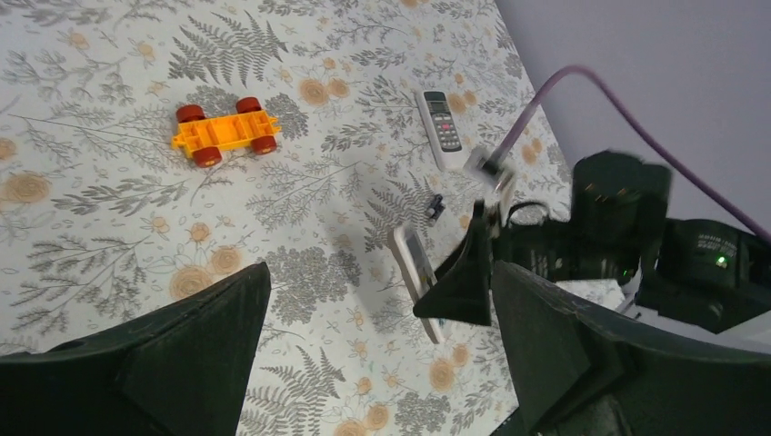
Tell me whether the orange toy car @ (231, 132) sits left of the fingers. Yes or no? Yes.
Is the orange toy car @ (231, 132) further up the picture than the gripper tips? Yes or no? Yes.
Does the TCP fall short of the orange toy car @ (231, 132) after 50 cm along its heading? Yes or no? No.
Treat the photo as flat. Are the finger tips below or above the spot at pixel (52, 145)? Below.
